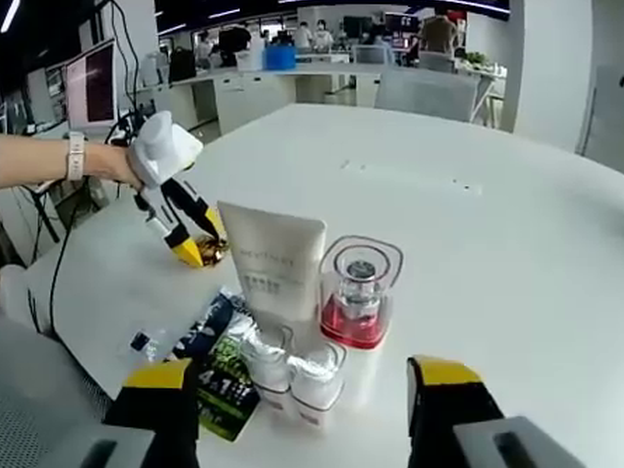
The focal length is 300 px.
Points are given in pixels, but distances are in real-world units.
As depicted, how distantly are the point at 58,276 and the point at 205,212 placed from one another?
0.995 ft

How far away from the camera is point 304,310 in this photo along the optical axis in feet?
0.530

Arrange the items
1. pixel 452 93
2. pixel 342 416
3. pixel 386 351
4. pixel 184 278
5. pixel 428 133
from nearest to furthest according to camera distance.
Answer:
pixel 342 416, pixel 386 351, pixel 184 278, pixel 428 133, pixel 452 93

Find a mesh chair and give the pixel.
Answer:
(0, 400)

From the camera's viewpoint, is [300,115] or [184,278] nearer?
[184,278]

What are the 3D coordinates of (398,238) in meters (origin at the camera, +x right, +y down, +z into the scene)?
(0.125, 0.007, 0.412)

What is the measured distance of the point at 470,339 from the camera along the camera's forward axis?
10.54 inches

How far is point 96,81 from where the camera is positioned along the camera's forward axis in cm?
51.0

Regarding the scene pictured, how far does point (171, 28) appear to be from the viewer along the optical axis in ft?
13.681

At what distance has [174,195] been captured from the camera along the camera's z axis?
0.381m

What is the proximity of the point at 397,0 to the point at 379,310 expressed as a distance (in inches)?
238.37

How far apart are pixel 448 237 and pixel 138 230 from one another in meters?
0.516

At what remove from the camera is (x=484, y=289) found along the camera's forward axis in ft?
1.054

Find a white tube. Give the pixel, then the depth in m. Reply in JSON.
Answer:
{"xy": [271, 262], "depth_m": 0.153}

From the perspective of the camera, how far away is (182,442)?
0.202ft

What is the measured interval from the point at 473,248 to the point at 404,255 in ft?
0.363

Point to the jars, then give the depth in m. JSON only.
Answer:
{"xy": [271, 369], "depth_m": 0.154}

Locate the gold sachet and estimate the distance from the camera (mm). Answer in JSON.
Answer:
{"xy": [211, 257], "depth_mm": 394}

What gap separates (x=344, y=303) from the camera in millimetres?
147

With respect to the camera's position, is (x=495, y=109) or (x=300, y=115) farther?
(x=495, y=109)

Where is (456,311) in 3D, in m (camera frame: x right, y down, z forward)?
(0.165, 0.089, 0.301)
